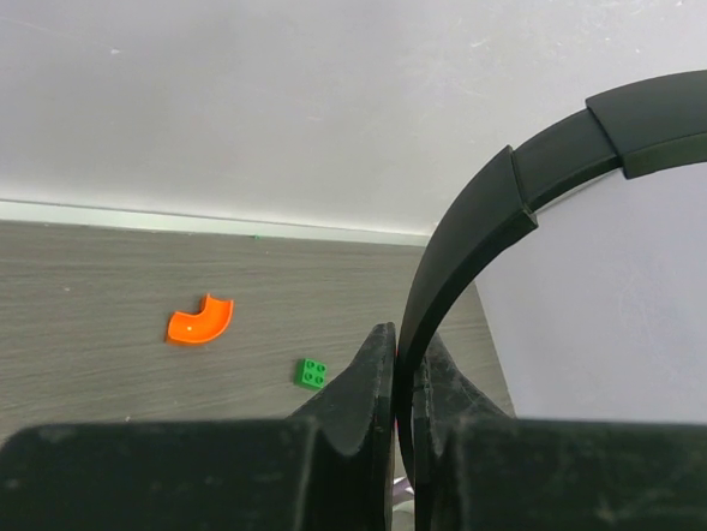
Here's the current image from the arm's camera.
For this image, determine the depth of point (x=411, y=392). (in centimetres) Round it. The camera is 9 cm from point (x=411, y=392).
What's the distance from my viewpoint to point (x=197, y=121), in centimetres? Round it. Looks like 52 cm.
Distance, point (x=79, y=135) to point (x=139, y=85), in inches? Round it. Around 3 in, point to point.
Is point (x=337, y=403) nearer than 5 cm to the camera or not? no
